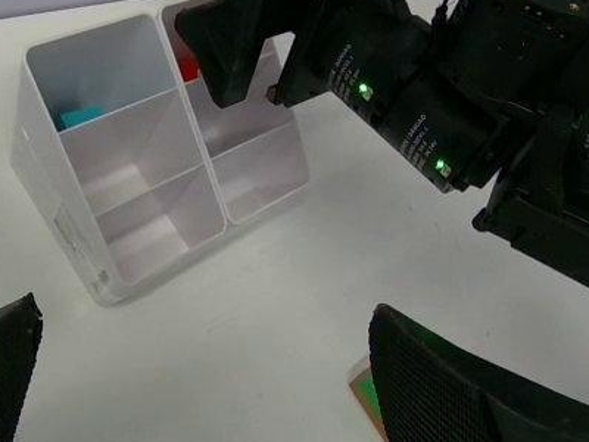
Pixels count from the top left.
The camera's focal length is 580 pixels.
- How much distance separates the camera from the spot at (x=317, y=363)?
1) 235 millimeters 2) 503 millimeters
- 2)
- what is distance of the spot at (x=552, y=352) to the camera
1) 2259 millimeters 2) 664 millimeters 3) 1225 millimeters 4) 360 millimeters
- 2)
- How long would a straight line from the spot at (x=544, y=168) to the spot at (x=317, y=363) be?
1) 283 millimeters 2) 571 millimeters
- 1)
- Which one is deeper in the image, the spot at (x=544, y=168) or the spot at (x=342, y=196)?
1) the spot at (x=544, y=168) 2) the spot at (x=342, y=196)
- 2)
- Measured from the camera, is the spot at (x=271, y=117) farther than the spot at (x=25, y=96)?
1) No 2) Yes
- 2)
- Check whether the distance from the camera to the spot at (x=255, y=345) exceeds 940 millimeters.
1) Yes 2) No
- 2)
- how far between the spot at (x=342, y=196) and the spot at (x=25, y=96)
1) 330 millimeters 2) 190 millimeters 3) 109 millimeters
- 1)
